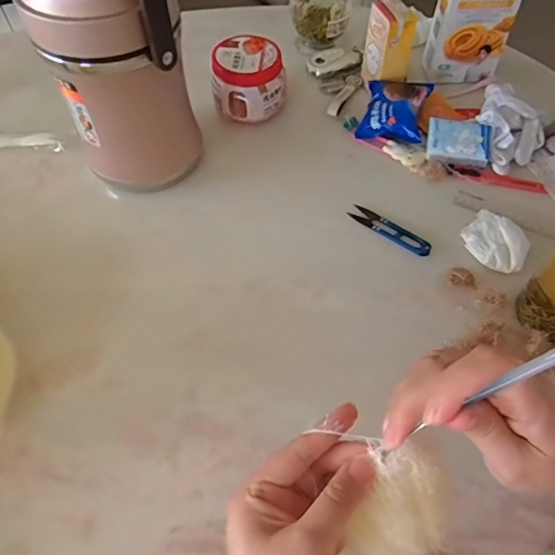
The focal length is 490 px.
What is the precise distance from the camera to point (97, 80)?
18.44 inches

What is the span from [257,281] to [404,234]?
0.556 feet

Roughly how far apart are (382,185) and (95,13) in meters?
0.33

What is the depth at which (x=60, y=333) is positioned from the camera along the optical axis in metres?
0.48

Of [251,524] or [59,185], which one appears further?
[59,185]

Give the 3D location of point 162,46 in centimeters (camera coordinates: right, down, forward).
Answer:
(-10.1, -20.3, 44.0)

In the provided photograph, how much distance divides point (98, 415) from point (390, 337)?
0.27 m

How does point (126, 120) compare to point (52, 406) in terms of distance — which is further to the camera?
point (126, 120)

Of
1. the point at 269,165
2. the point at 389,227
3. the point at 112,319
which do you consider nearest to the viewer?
the point at 112,319

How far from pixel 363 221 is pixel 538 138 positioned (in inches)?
10.23

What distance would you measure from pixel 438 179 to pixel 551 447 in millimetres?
394

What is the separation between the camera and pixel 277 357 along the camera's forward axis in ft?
1.52

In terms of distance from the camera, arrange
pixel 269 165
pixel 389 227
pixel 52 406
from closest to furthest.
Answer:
pixel 52 406 < pixel 389 227 < pixel 269 165

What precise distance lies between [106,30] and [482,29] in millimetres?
469

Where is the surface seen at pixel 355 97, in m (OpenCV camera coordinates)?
(0.106, -0.245, 0.665)

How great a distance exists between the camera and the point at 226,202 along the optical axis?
0.58m

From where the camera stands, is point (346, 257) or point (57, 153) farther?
point (57, 153)

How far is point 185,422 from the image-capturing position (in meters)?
0.43

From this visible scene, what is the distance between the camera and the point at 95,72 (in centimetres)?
46.4

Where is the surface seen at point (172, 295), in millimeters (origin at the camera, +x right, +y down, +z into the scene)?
(-106, 18, 506)

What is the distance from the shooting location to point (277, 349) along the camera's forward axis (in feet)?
1.53

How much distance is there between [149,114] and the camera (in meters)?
0.51

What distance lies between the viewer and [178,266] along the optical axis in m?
0.53
